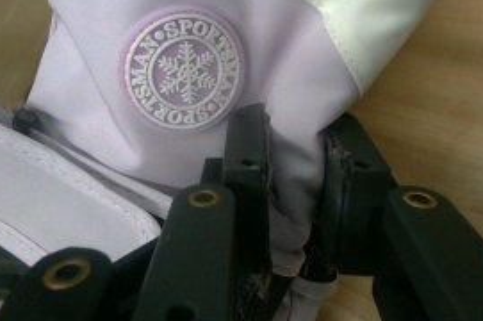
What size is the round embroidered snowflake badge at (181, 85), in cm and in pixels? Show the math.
Actual size ≈ 2.8 cm
Edges: (181, 8), (181, 131)
Size in the image = 131 - 8 = 123 px
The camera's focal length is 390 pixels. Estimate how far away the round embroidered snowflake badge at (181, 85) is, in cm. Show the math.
Depth = focal length · actual size / size in the image = 390 · 2.8 / 123 = 8.9 cm
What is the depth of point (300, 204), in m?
0.093
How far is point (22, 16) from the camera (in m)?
0.244
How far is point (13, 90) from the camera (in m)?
0.255
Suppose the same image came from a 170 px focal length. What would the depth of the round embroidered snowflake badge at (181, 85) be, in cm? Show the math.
Depth = focal length · actual size / size in the image = 170 · 2.8 / 123 = 3.9 cm
